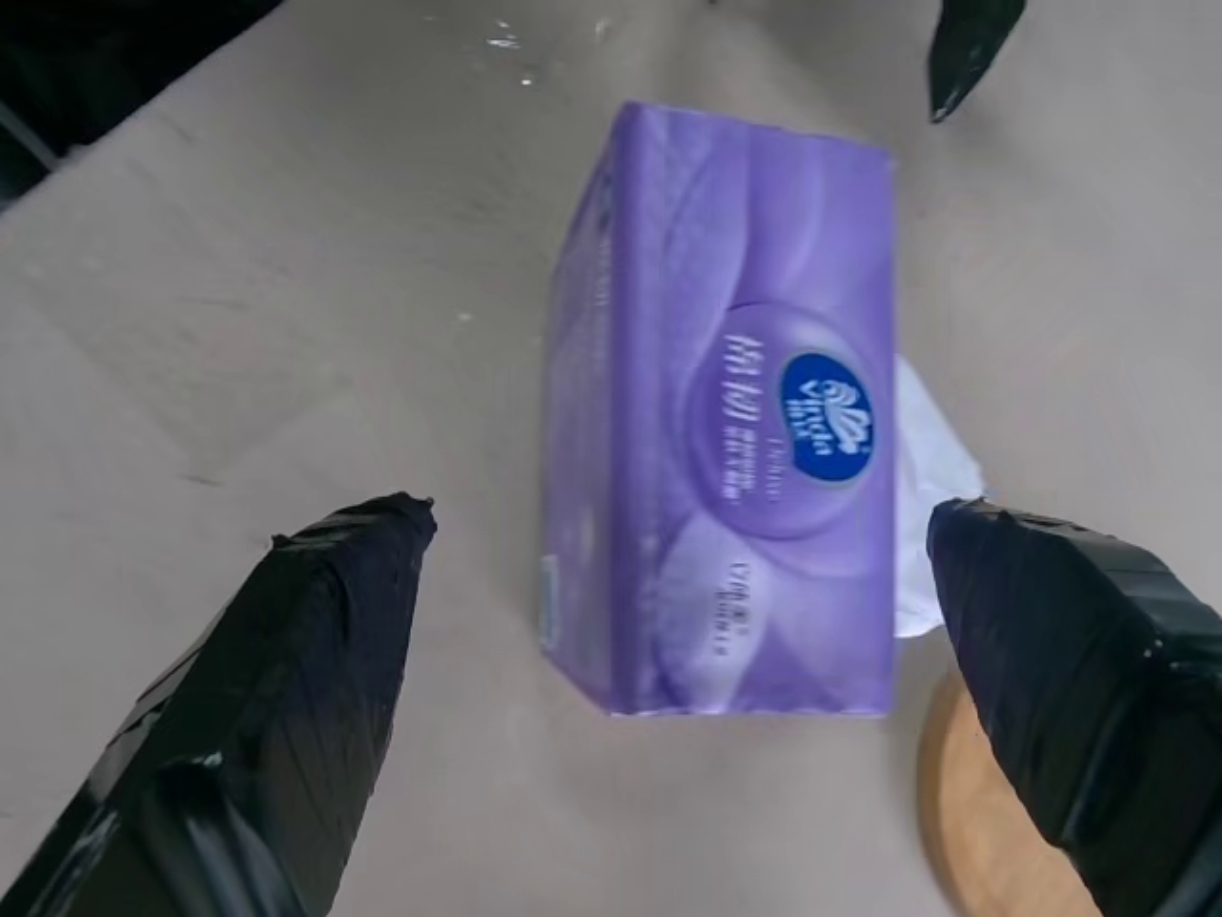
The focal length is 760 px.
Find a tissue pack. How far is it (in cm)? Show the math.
Location: (718, 476)
Edge pixels: (715, 711), (728, 119)
Apparent size = sqrt((728 - 715)^2 + (711 - 119)^2) = 592 px
Physical size ≈ 11.7 cm
Distance = focal length * physical size / apparent size = 760 * 11.7 / 592 = 15.0 cm
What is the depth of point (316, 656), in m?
0.066
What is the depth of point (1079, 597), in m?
0.070
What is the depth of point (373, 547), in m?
0.083
